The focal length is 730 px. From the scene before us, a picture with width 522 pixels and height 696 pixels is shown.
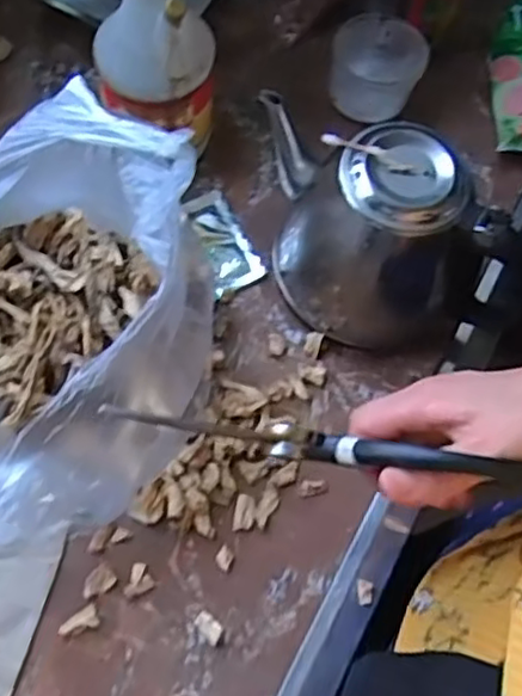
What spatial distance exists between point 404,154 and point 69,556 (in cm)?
34.4

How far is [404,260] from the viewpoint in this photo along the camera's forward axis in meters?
0.540

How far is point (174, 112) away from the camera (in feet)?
1.737

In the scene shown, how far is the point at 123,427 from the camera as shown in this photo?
0.455 metres

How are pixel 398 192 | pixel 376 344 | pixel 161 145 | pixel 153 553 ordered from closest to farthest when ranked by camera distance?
pixel 161 145 < pixel 398 192 < pixel 153 553 < pixel 376 344

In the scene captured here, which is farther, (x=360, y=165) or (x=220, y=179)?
(x=220, y=179)

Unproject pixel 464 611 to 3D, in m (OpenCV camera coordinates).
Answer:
(0.101, 0.130, 0.400)

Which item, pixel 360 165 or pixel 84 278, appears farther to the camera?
pixel 84 278

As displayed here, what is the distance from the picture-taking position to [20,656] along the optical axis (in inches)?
18.82

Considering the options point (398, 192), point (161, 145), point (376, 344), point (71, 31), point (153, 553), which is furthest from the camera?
point (71, 31)

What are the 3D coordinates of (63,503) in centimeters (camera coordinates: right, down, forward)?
(-11.2, 8.5, 42.6)

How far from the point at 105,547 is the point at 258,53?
453mm

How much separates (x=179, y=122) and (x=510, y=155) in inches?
11.56

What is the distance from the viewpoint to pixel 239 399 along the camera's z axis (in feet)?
1.784

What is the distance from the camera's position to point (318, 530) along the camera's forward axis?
1.717 feet

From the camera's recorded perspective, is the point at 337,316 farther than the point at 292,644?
Yes

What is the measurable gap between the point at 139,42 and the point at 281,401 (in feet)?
0.909

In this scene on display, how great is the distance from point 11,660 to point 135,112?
0.369m

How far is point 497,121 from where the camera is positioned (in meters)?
0.643

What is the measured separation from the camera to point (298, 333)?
574 mm

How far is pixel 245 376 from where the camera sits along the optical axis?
0.555 meters

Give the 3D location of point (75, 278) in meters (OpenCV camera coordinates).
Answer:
(-0.132, -0.050, 0.514)

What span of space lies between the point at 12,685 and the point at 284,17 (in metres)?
0.571
